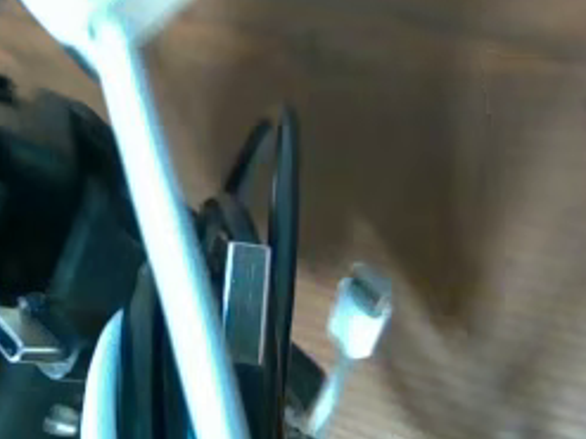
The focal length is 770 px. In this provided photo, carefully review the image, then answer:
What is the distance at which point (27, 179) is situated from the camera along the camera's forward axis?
15.1cm

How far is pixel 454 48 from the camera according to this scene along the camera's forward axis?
249 millimetres

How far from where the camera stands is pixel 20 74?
0.381 meters

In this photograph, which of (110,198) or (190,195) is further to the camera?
(190,195)

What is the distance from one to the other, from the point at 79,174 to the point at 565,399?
0.456 feet

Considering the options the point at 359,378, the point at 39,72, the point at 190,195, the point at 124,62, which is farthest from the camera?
the point at 39,72

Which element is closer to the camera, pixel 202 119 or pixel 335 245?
pixel 335 245

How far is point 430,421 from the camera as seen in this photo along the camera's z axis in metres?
0.228

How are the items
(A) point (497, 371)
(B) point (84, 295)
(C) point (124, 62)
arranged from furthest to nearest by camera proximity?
(A) point (497, 371) > (B) point (84, 295) > (C) point (124, 62)

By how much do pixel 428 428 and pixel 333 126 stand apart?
0.104 metres

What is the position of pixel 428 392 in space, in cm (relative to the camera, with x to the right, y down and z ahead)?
(3.9, 5.1, 23.1)

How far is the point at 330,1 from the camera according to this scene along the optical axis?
27.9 centimetres

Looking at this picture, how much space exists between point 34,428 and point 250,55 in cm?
18.0

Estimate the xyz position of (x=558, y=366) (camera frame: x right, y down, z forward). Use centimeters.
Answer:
(6.9, 3.9, 21.3)

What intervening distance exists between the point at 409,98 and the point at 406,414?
99 millimetres

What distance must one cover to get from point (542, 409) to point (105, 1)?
0.503 feet

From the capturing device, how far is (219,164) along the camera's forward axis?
0.963ft

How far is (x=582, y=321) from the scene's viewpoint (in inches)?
8.34

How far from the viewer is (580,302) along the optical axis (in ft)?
0.700

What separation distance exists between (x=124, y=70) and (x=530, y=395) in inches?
5.78

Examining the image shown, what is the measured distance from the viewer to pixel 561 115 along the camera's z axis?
0.743 feet

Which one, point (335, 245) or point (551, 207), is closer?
point (551, 207)

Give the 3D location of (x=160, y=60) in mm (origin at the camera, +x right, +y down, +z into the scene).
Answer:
(-57, -67, 324)
